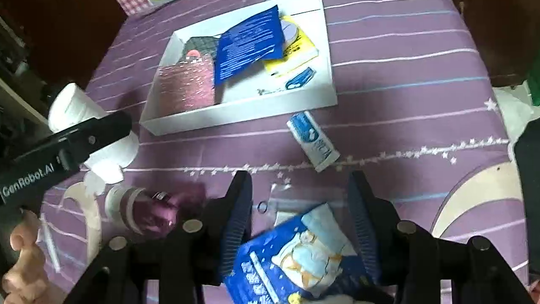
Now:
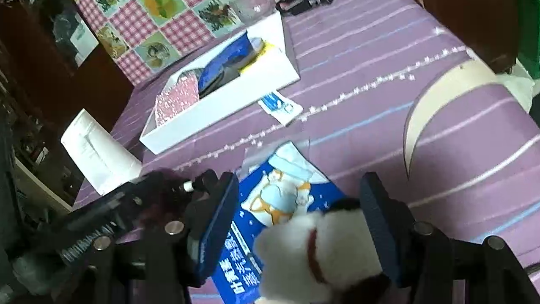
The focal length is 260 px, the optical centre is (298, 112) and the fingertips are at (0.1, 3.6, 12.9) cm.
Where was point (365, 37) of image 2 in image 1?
[414, 74]
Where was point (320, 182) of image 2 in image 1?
[350, 254]
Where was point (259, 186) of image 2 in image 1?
[290, 244]
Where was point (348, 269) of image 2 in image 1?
out of view
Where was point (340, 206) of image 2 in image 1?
[369, 296]
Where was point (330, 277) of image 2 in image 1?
out of view
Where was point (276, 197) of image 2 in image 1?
[308, 260]
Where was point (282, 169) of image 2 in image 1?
[316, 233]
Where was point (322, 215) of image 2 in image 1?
[354, 301]
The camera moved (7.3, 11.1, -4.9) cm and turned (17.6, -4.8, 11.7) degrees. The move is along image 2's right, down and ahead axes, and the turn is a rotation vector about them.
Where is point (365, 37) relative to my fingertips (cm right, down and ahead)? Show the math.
In image 1: (414, 74)
Lens distortion: small
Without the rotation = (414, 74) rotated by (-17.6, 4.8, -11.7) degrees = (437, 128)
Disparity in y = 128 - 37 = 91 px
Pixels from centre = 128 - 112 = 16 px
Depth = (focal length * move down - pixels from centre * move ahead) / disparity = (260 * 11.1 - 16 * (-4.9)) / 91 = (2886 - (-78.4)) / 91 = 2964.4 / 91 = 32.6 cm
Right of the camera ~ 8.9 cm
Down from the camera ~ -9.8 cm
From the fingertips = (right, down, depth) - fingertips = (8.9, -9.8, 32.6) - (0.1, 3.6, 12.9) = (8.8, -13.4, 19.7) cm
Between the fingers? no
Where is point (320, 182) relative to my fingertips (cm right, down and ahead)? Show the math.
In image 1: (350, 254)
Lens distortion: too large to triangulate
Depth by eye ~ 19.6 cm
Right of the camera = (x - centre x) * depth / focal length = (320 - 298) * 19.6 / 260 = 1.7 cm
Down from the camera = (y - centre y) * depth / focal length = (182 - 112) * 19.6 / 260 = 5.3 cm
From the fingertips = (right, down, depth) - fingertips = (1.7, 5.3, 19.6) - (0.1, 3.6, 12.9) = (1.6, 1.7, 6.7) cm
Between the fingers? no
